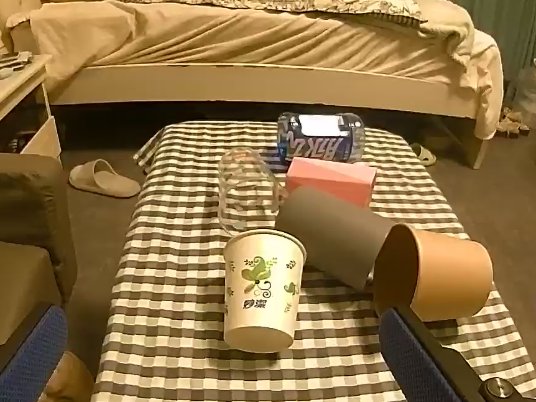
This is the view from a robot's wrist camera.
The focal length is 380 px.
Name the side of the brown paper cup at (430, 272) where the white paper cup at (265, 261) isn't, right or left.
right
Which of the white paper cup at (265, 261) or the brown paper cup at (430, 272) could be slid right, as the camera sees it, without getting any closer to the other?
the brown paper cup
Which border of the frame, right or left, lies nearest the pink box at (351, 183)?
right
